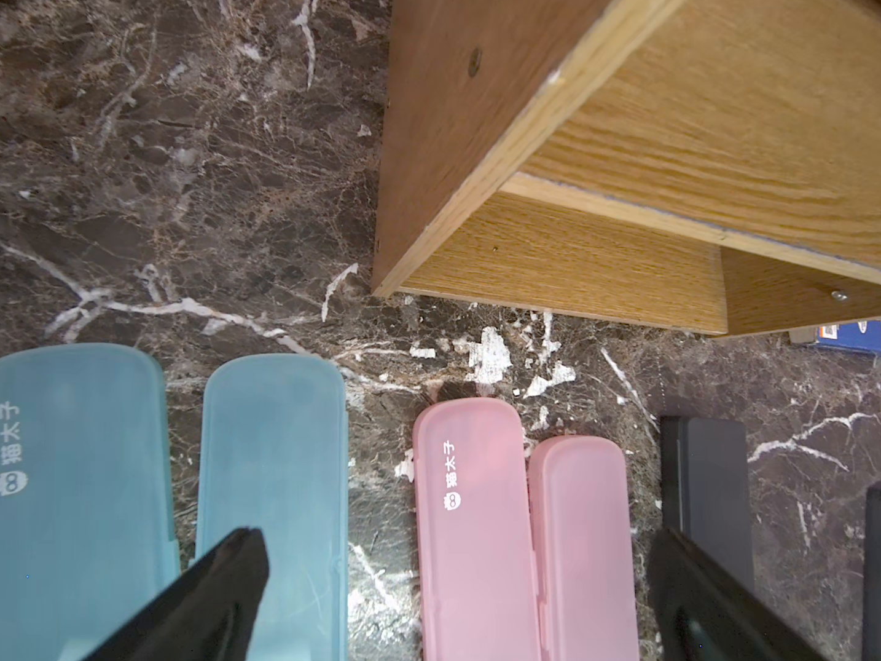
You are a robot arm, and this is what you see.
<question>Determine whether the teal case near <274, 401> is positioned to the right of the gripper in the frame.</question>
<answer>No.</answer>
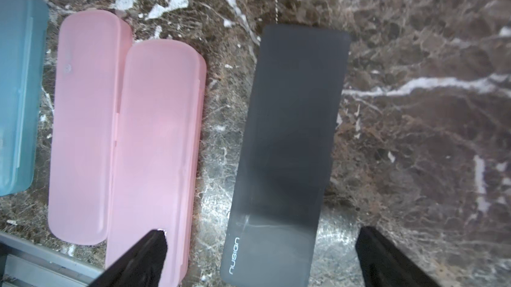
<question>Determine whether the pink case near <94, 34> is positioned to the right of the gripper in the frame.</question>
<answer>No.</answer>
